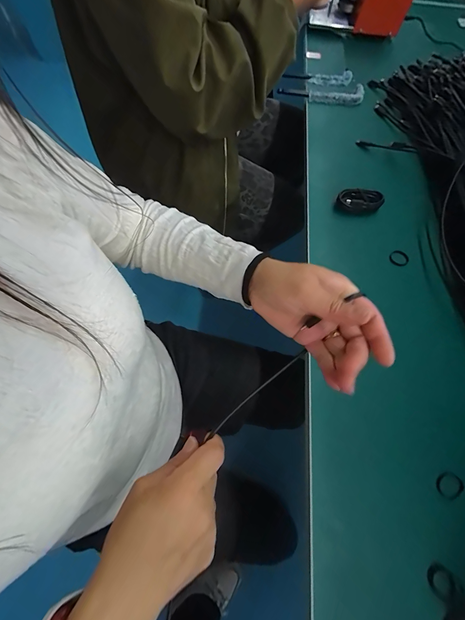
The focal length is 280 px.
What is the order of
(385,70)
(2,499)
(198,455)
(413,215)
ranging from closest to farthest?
(2,499), (198,455), (413,215), (385,70)

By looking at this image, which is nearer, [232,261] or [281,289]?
[281,289]

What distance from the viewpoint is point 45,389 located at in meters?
0.18

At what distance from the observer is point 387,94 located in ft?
1.83

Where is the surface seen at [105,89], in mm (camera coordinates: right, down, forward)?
(-223, -387, 463)

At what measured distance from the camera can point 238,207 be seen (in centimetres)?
63.6

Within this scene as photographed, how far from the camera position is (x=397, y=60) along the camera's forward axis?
0.61m

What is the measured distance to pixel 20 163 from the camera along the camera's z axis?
0.591 feet

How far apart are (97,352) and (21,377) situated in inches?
1.71

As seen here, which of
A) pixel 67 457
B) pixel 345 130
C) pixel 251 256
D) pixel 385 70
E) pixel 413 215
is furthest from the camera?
pixel 385 70

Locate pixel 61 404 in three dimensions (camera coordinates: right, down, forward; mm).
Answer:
(-107, 59, 178)

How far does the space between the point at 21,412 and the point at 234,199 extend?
563mm

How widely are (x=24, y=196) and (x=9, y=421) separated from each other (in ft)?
0.46

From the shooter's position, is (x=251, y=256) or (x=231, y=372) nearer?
(x=251, y=256)

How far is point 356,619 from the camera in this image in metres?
0.31

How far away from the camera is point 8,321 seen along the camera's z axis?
6.58 inches

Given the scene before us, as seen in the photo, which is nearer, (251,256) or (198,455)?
(198,455)

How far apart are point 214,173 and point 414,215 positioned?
0.37 m

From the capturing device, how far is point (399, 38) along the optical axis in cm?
64.7

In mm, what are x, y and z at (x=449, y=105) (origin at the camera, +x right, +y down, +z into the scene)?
(386, -366, 488)

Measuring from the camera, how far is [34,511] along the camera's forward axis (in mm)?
163

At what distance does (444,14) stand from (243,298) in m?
1.02

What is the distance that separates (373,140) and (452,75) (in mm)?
218
